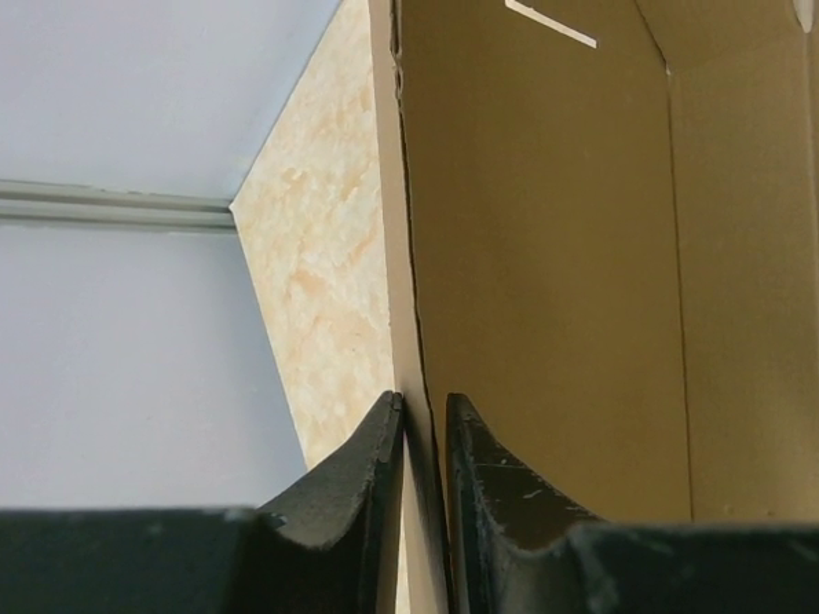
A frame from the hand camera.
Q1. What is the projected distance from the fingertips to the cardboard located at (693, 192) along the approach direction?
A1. approx. 146 mm

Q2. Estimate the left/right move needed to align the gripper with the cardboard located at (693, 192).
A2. 124 mm to the right

